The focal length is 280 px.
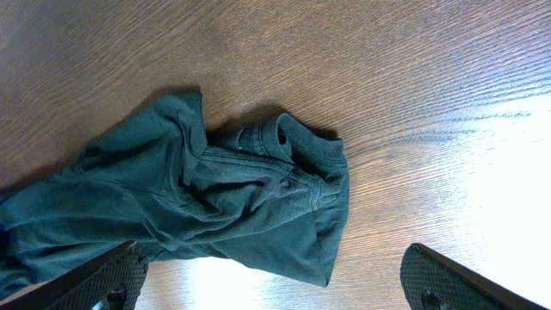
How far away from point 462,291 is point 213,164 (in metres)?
0.222

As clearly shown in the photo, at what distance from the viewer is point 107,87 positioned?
0.297 meters

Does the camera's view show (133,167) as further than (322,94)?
Yes

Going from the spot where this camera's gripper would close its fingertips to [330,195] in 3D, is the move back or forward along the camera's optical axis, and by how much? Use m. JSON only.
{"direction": "forward", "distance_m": 0.159}

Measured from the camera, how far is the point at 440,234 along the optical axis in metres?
0.254

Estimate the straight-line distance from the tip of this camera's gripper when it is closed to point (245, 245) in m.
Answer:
0.219

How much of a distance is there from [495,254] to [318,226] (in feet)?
0.514

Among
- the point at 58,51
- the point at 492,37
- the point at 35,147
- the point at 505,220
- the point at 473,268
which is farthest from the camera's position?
the point at 35,147

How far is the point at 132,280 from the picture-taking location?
0.287 ft

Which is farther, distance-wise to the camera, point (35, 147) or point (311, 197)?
point (35, 147)

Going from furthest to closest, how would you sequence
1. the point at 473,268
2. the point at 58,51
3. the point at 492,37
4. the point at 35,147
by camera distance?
the point at 35,147 > the point at 58,51 > the point at 473,268 > the point at 492,37

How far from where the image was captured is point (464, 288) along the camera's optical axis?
66 mm

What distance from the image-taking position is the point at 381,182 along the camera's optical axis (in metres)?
0.251

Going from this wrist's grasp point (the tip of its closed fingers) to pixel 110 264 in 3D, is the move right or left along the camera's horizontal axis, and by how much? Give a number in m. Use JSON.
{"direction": "left", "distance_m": 0.044}

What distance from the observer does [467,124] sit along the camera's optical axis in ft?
0.698

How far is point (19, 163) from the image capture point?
0.394m

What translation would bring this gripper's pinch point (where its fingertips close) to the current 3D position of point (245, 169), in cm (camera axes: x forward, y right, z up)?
(16.1, -2.5, 2.1)

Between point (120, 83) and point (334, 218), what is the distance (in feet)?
0.847

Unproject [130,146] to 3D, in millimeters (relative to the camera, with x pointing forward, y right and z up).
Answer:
(305, -156, 8)

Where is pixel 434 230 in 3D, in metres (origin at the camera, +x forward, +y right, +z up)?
(0.254, 0.148, -0.070)

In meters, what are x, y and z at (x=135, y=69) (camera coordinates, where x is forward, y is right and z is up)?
(0.278, -0.138, 0.085)

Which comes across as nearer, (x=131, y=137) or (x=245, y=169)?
(x=245, y=169)

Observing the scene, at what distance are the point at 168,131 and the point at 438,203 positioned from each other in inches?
10.33

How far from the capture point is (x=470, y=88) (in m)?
0.203

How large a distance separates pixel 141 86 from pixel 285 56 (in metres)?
0.154

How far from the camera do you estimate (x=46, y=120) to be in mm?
344

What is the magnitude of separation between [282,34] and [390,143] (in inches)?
4.99
